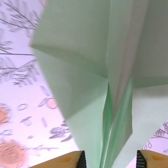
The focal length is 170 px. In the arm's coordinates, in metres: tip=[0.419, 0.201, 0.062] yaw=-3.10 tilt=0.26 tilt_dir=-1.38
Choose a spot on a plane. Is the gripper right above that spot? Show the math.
Plane: at (121, 71)
Where the gripper would land: (112, 134)
Gap right in the image ≈ 0.007 m
Gap up in the image ≈ 0.045 m
Image right, in the arm's axes = (cos(yaw), sin(yaw)) = (cos(-3.10), sin(-3.10)) = (-0.999, -0.042)
Image up, in the arm's axes = (-sin(yaw), cos(yaw)) = (0.042, -0.999)
Move = gap right × image right + gap up × image up = 0.007 × (-0.999, -0.042) + 0.045 × (0.042, -0.999) = (-0.005, -0.045) m
Goal = tip + move = (0.419, 0.201) + (-0.005, -0.045) = (0.414, 0.156) m
Length of the move = √((-0.005)² + (-0.045)²) = 0.045 m
Lined up (within 0.02 m)? 0.045 ≥ 0.02, so no
